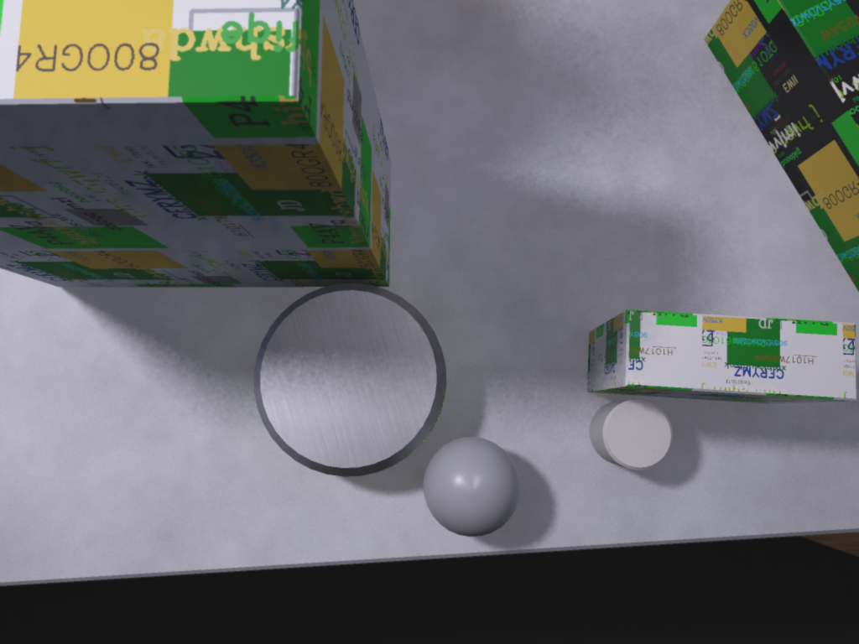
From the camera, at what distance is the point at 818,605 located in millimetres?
730

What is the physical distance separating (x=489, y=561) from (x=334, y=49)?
3.250ft

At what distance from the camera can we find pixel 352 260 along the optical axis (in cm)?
27.1

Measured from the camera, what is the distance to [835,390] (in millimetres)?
244

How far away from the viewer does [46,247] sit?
0.828ft

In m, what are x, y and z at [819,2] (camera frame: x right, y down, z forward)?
(0.164, -0.134, 0.279)

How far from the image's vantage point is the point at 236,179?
17.7 centimetres

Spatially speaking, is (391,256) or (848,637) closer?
(391,256)

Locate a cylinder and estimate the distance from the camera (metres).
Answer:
(632, 433), 0.285 metres

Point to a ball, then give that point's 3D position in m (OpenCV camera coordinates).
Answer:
(471, 486), at (0.017, 0.068, 0.272)

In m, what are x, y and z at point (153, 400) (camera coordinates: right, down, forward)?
(-0.135, 0.038, 0.325)

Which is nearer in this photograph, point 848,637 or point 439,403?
point 439,403

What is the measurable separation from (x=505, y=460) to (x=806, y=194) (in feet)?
0.65

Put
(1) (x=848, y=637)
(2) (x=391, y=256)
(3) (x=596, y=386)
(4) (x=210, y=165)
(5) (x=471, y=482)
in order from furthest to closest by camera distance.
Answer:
(1) (x=848, y=637), (2) (x=391, y=256), (3) (x=596, y=386), (5) (x=471, y=482), (4) (x=210, y=165)

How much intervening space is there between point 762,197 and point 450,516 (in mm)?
218

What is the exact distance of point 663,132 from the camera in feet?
1.10

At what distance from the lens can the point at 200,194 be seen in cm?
19.0

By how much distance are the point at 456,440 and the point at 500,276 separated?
86 mm

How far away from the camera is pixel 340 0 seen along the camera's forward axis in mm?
182
